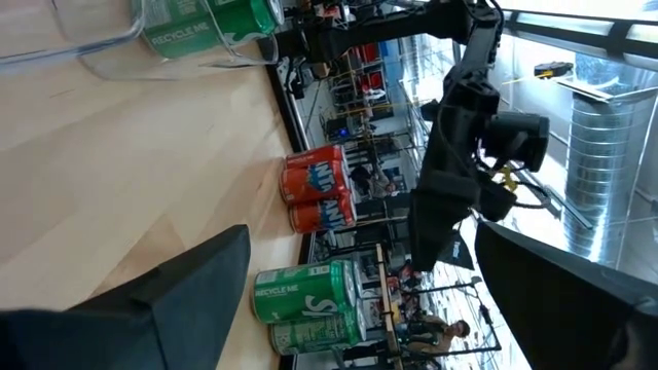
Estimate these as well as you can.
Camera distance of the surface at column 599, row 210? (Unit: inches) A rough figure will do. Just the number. 118
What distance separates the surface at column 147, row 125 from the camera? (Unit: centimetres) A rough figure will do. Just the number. 29
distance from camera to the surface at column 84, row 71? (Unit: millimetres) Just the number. 239
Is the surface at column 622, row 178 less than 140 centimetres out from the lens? no
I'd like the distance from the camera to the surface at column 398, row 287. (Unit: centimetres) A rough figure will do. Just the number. 323
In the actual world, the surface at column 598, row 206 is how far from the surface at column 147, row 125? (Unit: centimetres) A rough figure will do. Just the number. 376
